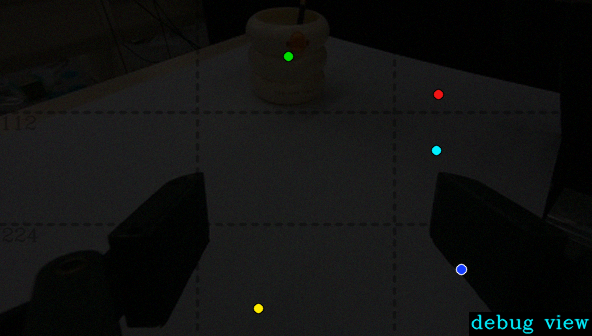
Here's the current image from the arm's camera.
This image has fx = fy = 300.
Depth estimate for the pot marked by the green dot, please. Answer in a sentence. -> From where the picture was taken, the pot marked by the green dot is about 356mm away.
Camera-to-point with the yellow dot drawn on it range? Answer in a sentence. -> The point with the yellow dot drawn on it has a depth from the camera of 201mm.
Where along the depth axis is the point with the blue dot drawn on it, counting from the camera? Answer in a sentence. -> From where the picture was taken, the point with the blue dot drawn on it is about 90mm away.
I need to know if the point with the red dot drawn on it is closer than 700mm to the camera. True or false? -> True
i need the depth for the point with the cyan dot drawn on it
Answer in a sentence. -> Looking through the camera, the point with the cyan dot drawn on it is about 337mm away.
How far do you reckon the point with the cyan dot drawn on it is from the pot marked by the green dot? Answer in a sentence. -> The 3D distance between the point with the cyan dot drawn on it and the pot marked by the green dot comes to 200mm.
